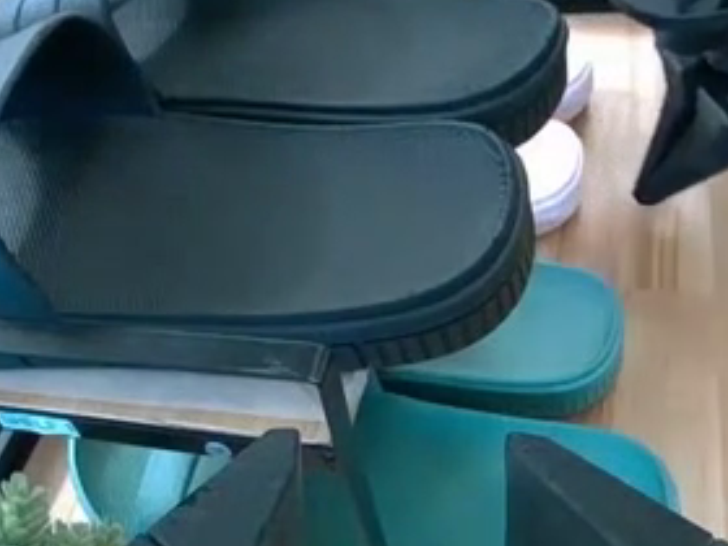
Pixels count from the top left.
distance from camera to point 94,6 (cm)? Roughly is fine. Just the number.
27
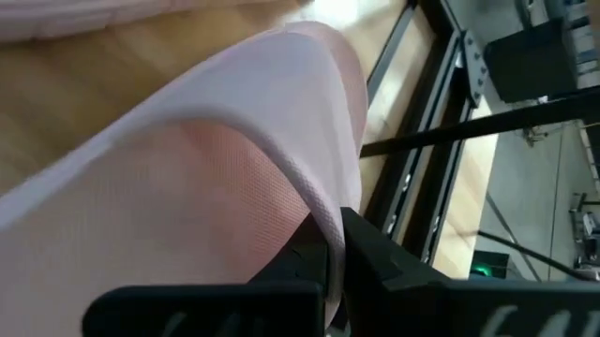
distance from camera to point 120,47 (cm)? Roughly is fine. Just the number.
14
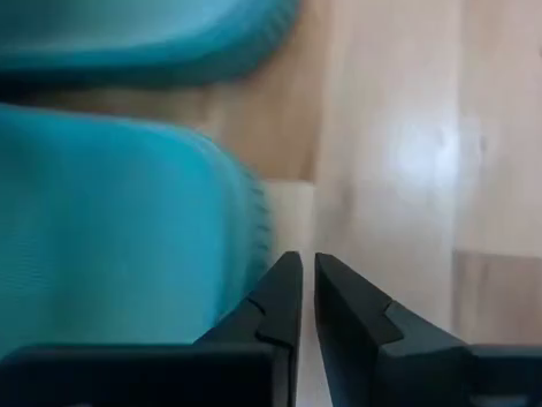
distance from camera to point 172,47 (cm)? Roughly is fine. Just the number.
12
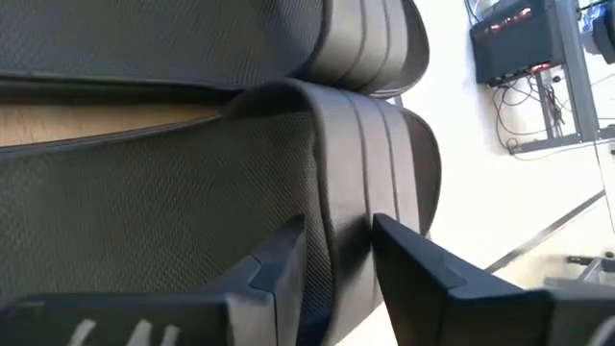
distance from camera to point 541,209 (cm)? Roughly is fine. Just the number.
289
